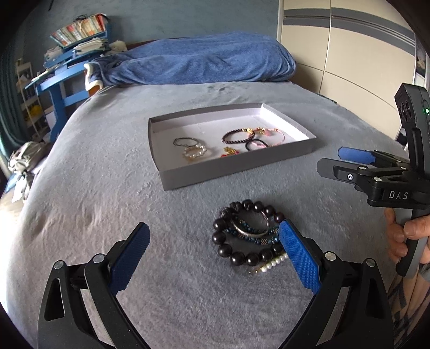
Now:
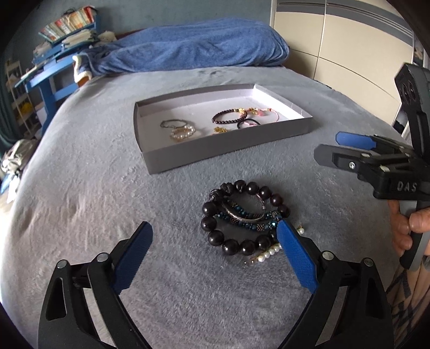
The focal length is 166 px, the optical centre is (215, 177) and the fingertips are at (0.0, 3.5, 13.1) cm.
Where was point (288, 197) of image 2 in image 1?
[290, 215]
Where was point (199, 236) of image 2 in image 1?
[210, 248]
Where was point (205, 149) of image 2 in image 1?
[216, 169]
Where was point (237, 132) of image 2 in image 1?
[245, 154]
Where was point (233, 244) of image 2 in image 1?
[240, 256]
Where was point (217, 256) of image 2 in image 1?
[225, 266]
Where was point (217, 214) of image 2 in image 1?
[226, 229]
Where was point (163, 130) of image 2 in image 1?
[176, 148]
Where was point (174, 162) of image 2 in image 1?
[186, 180]
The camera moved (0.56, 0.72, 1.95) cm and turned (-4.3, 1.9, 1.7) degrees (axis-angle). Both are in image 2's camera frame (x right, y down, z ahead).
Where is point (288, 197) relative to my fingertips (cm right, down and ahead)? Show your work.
Match in image 1: (290, 215)
Lens distortion: small
Corrected for the turn = (290, 215) rotated by (4.3, -1.9, -1.7) degrees = (283, 200)
Parallax in x = 283 - 288 = -5 px, too small to triangulate
Depth: about 17.4 cm
Right of the camera: about 8.3 cm
Down from the camera: about 2.3 cm
From the fingertips = (right, down, depth) - fingertips = (8.3, 2.3, 17.4) - (0.0, 3.5, 13.1) = (8.3, -1.2, 4.3) cm
If I closed now, would that point be between the fingertips? no
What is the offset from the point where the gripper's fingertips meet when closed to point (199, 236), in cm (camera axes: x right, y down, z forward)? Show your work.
Match in image 1: (210, 248)
Lens distortion: small
Corrected for the turn = (210, 248) rotated by (4.3, -1.9, -1.7) degrees = (207, 234)
Parallax in x = 207 - 199 = 8 px, too small to triangulate
Depth: about 14.3 cm
Right of the camera: about -1.4 cm
Down from the camera: about 5.3 cm
From the fingertips = (right, down, depth) - fingertips = (-1.4, 5.3, 14.3) - (0.0, 3.5, 13.1) = (-1.4, 1.8, 1.2) cm
If I closed now, would that point be between the fingertips? no
